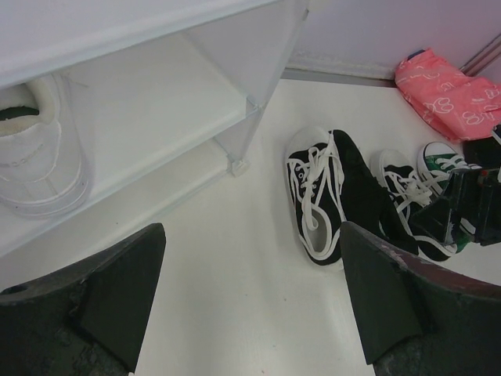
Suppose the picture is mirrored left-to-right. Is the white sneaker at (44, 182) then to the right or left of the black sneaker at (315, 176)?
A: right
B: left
A: right
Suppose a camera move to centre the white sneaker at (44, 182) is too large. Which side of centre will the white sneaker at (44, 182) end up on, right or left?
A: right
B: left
A: right
